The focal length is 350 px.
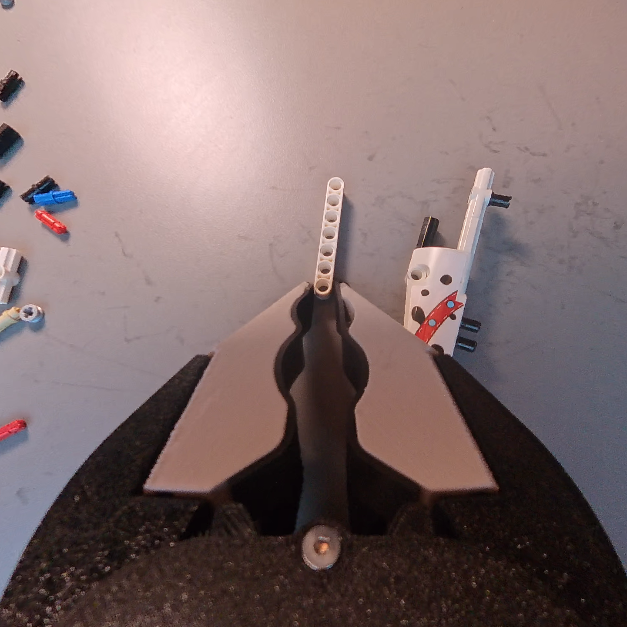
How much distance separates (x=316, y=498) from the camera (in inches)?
5.26

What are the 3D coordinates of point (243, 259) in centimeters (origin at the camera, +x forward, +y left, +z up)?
(16.2, 3.1, 2.4)

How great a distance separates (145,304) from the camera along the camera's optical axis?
6.27 inches

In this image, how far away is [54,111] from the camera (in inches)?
7.42

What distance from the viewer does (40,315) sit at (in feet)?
0.52

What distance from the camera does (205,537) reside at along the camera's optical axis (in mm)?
54

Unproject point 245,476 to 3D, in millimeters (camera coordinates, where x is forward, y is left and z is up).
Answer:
(65, 13, -31)

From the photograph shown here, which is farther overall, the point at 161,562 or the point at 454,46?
the point at 454,46

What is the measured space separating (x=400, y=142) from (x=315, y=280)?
3.31 inches

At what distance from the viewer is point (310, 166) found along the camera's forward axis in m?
0.17

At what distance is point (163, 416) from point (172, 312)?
86mm

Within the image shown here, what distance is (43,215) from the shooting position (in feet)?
0.55

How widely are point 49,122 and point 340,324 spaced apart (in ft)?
0.59

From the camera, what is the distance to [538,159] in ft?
0.54

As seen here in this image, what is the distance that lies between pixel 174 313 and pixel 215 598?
12.7 cm

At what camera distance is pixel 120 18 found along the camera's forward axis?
0.20 meters

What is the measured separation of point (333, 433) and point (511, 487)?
85 millimetres

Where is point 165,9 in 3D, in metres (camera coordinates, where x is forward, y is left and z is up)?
(0.202, 0.080, 0.165)

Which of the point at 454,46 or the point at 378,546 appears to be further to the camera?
the point at 454,46
